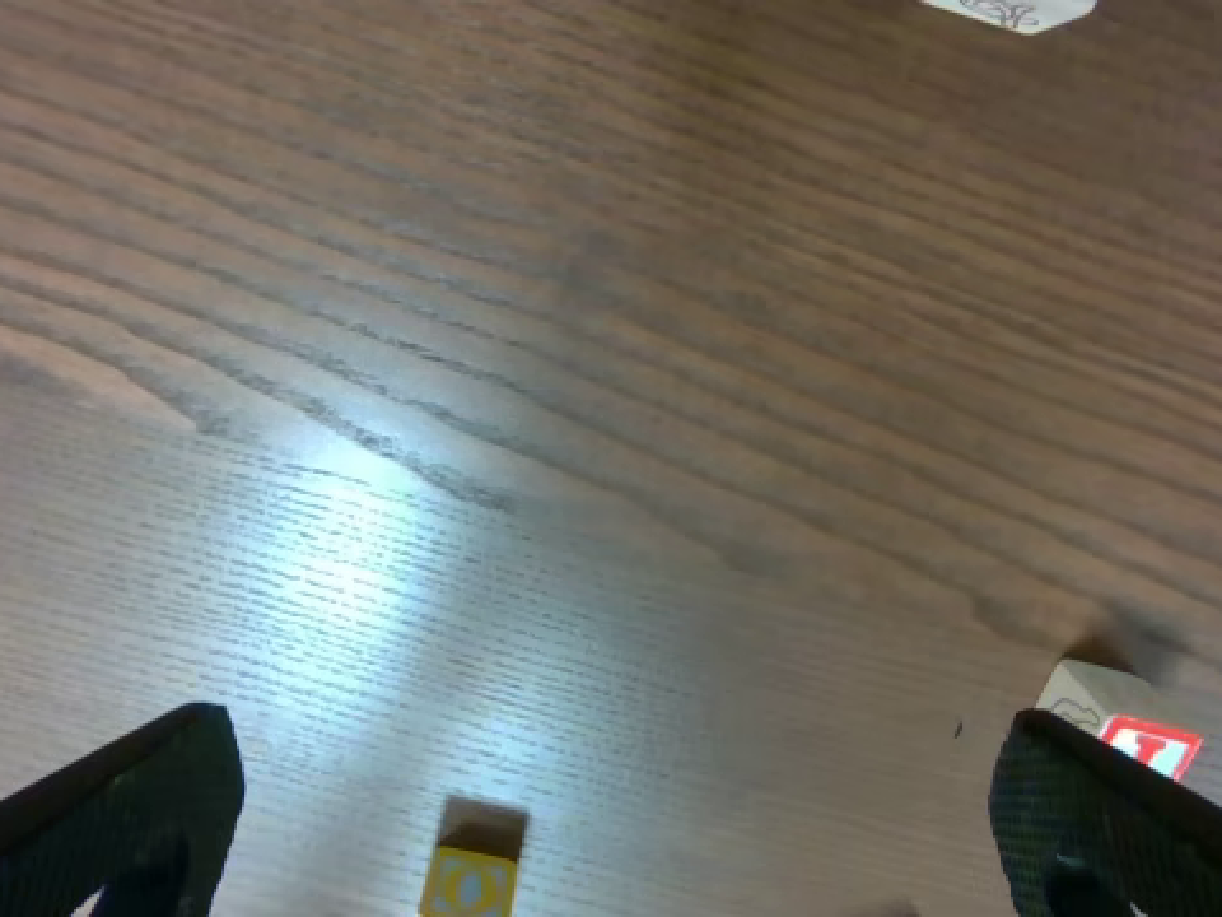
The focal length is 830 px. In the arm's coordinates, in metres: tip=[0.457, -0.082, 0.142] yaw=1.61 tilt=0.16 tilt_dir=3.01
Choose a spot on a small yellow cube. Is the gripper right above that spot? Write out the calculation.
Small yellow cube: pixel (472, 874)
Where the gripper would land: (591, 420)
Offset right in the image ≈ -0.040 m
Offset up in the image ≈ -0.159 m
Image right, in the arm's axes = (cos(yaw), sin(yaw)) = (cos(1.61), sin(1.61)) = (-0.039, 0.999)
Image up, in the arm's axes = (-sin(yaw), cos(yaw)) = (-0.999, -0.039)
Move = offset right × image right + offset up × image up = -0.040 × (-0.039, 0.999) + (-0.159) × (-0.999, -0.039) = (0.160, -0.034) m
Target = tip + move = (0.457, -0.082) + (0.160, -0.034) = (0.617, -0.116) m
Distance to move = √(0.160² + (-0.034)²) = 0.164 m
Lined up (within 0.02 m)? 0.164 ≥ 0.02, so no
